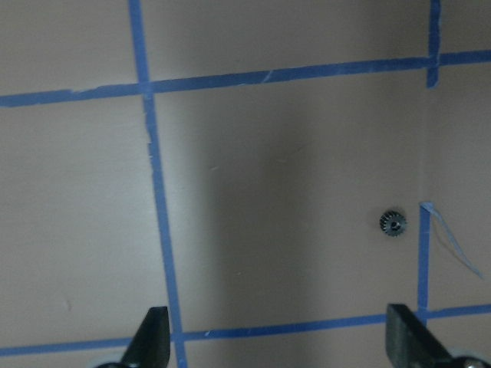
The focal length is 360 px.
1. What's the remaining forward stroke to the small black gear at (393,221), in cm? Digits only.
16.8
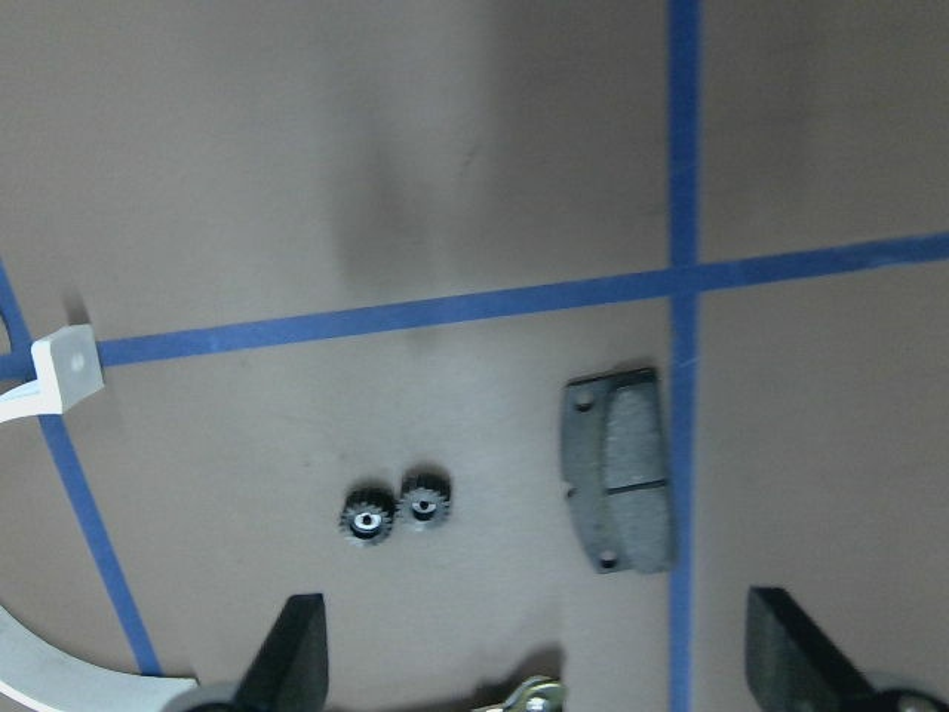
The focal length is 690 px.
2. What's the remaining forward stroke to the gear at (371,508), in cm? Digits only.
11.1
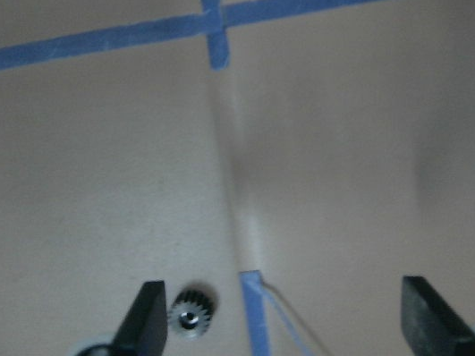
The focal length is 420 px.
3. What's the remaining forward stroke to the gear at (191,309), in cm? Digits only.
5.1
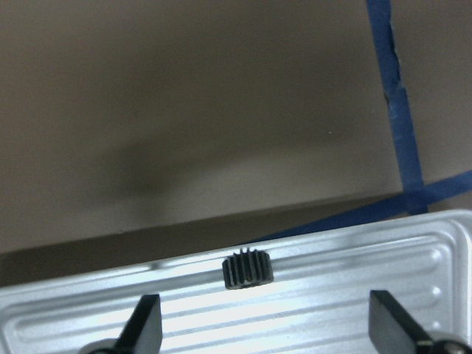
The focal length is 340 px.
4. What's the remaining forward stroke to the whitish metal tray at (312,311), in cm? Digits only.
0.9
